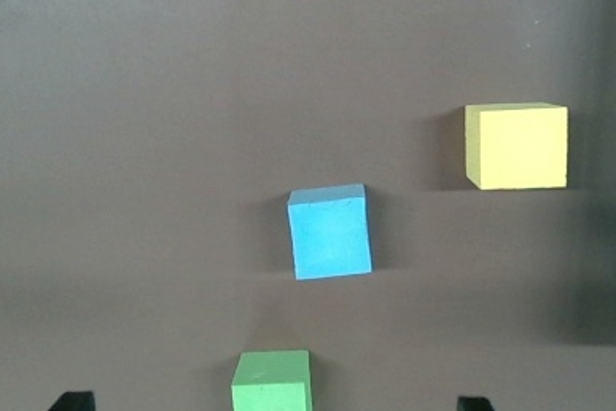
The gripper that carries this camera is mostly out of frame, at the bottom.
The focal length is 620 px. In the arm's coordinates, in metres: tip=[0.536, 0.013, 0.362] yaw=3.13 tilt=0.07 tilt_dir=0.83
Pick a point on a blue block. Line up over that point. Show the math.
Blue block: pixel (327, 215)
Where the gripper would land: (324, 184)
Offset right in the image ≈ 0.003 m
Offset up in the image ≈ -0.016 m
Image right, in the arm's axes = (cos(yaw), sin(yaw)) = (cos(3.13), sin(3.13)) = (-1.000, 0.012)
Image up, in the arm's axes = (-sin(yaw), cos(yaw)) = (-0.012, -1.000)
Move = offset right · image right + offset up · image up = 0.003 · (-1.000, 0.012) + (-0.016) · (-0.012, -1.000) = (-0.003, 0.016) m
Goal = tip + move = (0.536, 0.013) + (-0.003, 0.016) = (0.533, 0.029) m
Distance to move = √((-0.003)² + 0.016²) = 0.016 m
Already lined up (within 0.02 m)? 0.016 < 0.02, so yes
